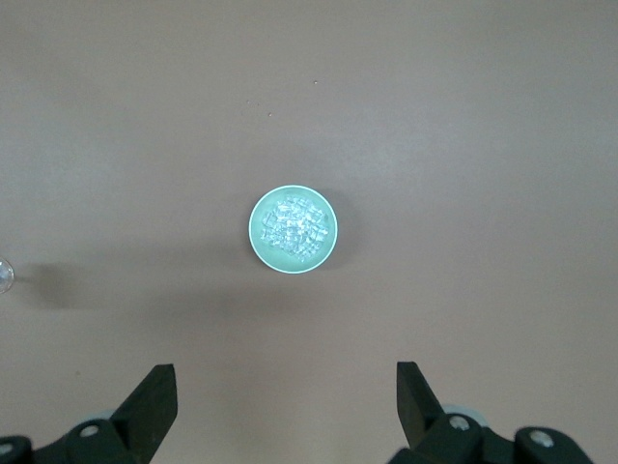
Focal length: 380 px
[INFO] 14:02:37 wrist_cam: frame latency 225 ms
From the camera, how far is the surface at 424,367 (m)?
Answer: around 0.644 meters
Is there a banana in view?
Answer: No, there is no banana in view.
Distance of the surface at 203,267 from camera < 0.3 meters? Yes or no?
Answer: no
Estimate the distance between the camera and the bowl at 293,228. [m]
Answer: around 0.597 meters
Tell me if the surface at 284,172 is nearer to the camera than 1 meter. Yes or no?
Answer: yes
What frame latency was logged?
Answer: The logged frame latency was 225 ms.
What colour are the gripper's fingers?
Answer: Black
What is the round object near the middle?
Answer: It is a small bowl holding clear, shiny pieces.
